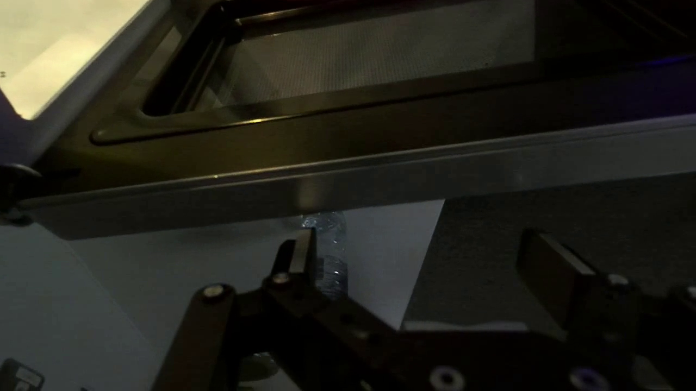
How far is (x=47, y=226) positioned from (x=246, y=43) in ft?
0.607

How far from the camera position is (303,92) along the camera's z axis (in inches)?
8.78

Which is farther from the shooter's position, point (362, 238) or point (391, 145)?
point (362, 238)

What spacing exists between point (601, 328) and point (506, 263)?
2.373 meters

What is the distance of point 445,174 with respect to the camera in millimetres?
137

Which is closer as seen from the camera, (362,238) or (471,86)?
(471,86)

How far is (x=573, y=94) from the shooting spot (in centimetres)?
13.7

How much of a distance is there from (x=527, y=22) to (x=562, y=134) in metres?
0.148

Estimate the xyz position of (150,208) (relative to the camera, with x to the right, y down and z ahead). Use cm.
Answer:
(-7.7, 0.6, 15.0)

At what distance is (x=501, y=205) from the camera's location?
195.7 cm

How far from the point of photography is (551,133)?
126mm

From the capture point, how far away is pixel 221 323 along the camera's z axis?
0.095 m

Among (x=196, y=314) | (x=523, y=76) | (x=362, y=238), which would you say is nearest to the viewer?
(x=196, y=314)

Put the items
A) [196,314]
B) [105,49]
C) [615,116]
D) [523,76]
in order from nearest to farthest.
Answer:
[196,314], [615,116], [523,76], [105,49]

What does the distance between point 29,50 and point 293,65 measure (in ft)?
0.598

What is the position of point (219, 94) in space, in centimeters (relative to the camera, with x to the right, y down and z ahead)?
(-7.7, -6.3, 23.4)

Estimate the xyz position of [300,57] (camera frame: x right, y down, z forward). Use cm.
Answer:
(-2.9, -9.4, 25.3)

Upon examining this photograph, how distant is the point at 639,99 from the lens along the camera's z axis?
0.130m

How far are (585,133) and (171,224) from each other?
161 millimetres

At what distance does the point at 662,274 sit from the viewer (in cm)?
215.3

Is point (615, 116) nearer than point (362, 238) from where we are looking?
Yes

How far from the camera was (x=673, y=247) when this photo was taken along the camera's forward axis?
2.064 metres

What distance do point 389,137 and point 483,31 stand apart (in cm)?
14.8
